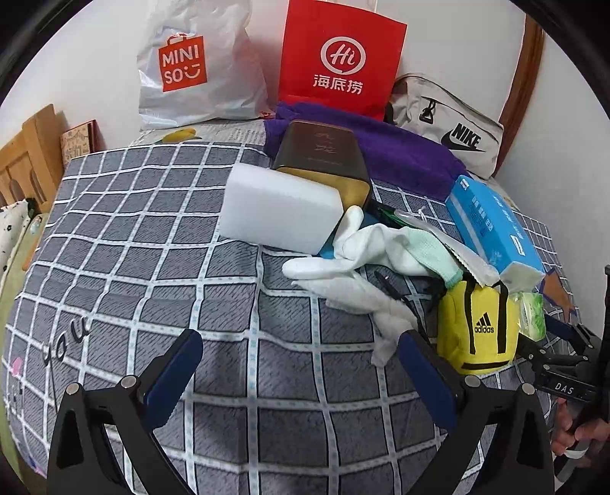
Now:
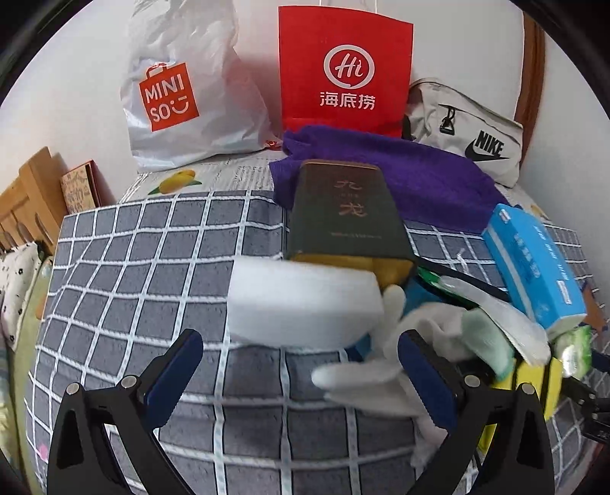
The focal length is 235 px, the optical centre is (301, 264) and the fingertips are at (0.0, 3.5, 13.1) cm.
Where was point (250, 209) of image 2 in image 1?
[243, 156]
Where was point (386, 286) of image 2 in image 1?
[348, 206]
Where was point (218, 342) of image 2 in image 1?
[206, 243]
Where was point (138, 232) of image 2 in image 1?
[144, 168]
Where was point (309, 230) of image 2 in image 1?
[290, 156]
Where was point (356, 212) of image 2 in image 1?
[328, 150]
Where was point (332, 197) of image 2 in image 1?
[311, 140]
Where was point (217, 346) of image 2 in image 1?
[205, 245]
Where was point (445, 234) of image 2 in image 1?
[409, 195]
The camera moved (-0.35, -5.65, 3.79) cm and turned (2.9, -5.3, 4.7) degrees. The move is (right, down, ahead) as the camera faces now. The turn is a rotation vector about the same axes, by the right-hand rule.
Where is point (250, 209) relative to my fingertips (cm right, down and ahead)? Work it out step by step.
In image 1: (243, 156)
Lens distortion: too large to triangulate
Depth ≈ 23.0 cm
Right of the camera ≈ -5.2 cm
Down from the camera ≈ -5.6 cm
From the fingertips = (right, down, depth) − fingertips = (-5.2, -5.6, 23.0) − (0.0, 3.5, 13.1) = (-5.2, -9.1, 9.9) cm
Between the fingers? no
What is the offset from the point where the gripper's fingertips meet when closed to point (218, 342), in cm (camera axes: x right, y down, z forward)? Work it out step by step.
In image 1: (206, 243)
Lens distortion: too large to triangulate
Depth ≈ 15.0 cm
Right of the camera ≈ -5.8 cm
Down from the camera ≈ 5.5 cm
From the fingertips = (right, down, depth) − fingertips = (-5.8, 5.5, 15.0) − (0.0, 3.5, 13.1) = (-5.8, 2.0, 1.9) cm
Between the fingers? no
